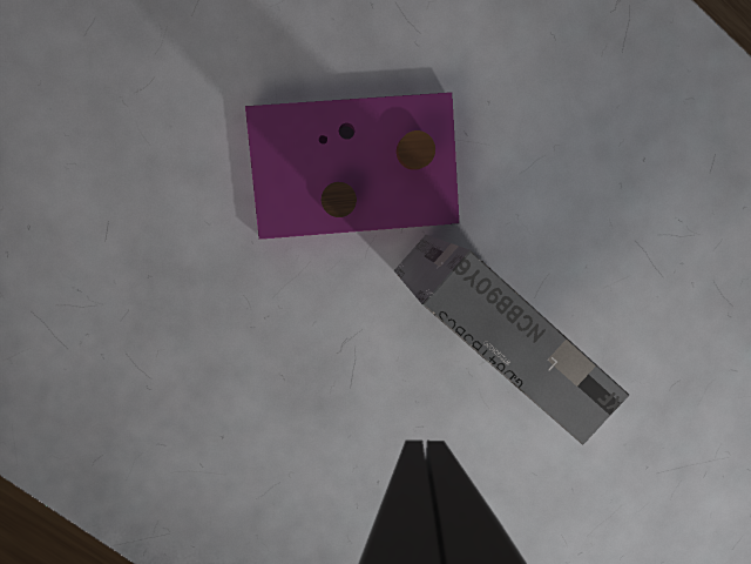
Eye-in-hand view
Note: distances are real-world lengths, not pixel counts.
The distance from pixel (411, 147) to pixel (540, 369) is 165 mm.
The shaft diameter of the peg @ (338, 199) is 23 mm.
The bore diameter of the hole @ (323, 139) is 6 mm.
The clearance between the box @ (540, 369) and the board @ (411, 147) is 6 mm.
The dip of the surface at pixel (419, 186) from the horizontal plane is 0°.
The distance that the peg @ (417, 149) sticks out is 15 mm.
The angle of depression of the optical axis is 81°.
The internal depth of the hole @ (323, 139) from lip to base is 6 mm.
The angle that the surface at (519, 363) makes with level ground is 0°.
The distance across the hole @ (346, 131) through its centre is 10 mm.
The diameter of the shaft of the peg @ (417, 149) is 24 mm.
